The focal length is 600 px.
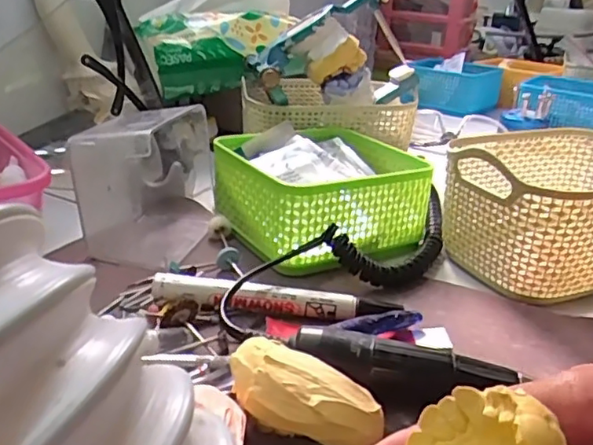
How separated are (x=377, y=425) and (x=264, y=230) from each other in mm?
187

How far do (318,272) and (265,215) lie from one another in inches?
2.07

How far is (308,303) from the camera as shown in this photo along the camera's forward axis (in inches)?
13.62

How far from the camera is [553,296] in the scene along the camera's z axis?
0.373 metres

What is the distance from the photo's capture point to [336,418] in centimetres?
24.1

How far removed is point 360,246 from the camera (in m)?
0.419

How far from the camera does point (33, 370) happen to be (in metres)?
0.071

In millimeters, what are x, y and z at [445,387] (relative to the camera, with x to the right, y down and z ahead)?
(69, 76, 274)

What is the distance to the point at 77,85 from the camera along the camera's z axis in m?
0.601

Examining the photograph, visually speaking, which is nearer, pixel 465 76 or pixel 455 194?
pixel 455 194

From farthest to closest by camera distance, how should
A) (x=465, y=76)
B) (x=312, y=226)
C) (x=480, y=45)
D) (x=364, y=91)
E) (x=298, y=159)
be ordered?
1. (x=480, y=45)
2. (x=465, y=76)
3. (x=364, y=91)
4. (x=298, y=159)
5. (x=312, y=226)

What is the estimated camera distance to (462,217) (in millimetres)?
404

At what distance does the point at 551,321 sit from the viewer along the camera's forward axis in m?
0.360

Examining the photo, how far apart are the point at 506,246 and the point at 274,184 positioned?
0.153 metres

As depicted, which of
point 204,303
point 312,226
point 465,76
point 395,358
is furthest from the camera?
point 465,76

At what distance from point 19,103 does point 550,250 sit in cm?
52.4

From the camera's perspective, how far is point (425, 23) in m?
1.153

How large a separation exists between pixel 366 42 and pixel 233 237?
673 mm

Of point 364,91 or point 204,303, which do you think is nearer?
point 204,303

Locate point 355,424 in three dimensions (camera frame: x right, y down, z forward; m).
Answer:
(0.024, 0.082, 0.243)

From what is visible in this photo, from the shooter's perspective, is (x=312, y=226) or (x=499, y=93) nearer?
(x=312, y=226)

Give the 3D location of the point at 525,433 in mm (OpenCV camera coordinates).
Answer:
(55, 51, 143)

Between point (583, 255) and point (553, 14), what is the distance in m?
1.745
